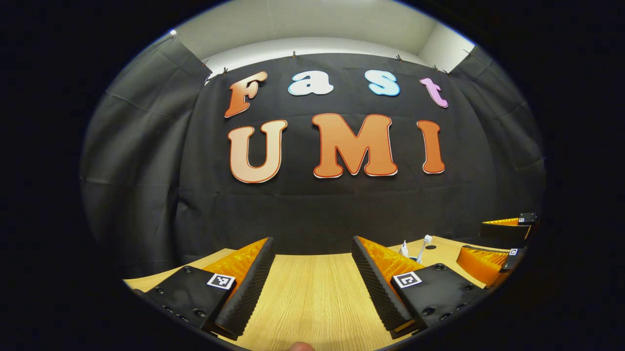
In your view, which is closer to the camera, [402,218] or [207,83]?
[402,218]

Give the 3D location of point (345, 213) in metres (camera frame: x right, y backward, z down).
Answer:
(0.125, -0.559, 0.148)

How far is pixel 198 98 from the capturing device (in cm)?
66.6

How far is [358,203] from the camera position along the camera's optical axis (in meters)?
0.559

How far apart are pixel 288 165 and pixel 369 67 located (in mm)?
780

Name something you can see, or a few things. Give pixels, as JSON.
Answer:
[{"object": "toothbrush", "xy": [427, 239]}]

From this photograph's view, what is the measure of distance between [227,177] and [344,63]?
0.921 m

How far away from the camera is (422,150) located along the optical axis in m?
0.545

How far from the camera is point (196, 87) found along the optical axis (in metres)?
0.630

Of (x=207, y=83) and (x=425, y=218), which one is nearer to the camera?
(x=425, y=218)

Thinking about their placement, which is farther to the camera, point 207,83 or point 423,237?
point 207,83

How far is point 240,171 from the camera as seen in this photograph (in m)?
0.590

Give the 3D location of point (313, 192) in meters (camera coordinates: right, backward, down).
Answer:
(0.005, -0.572, 0.057)

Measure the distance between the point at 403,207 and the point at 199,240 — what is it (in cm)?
94.1

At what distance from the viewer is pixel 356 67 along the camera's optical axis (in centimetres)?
62.8

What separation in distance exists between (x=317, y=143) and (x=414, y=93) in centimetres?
60.7

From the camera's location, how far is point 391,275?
2.70 inches

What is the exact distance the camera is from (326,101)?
605 mm
